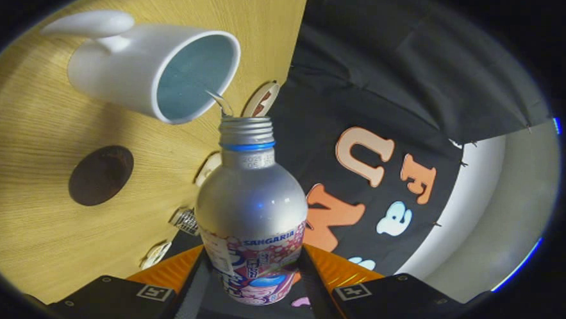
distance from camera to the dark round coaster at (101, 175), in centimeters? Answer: 21.9 centimeters
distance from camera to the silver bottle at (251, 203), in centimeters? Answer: 7.9 centimeters
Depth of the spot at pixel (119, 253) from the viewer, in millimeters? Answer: 355 millimeters
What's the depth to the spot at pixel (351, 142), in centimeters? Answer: 95.6 centimeters
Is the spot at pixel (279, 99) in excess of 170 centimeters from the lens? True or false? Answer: false
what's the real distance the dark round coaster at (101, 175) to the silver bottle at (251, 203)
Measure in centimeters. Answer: 27.7 centimeters
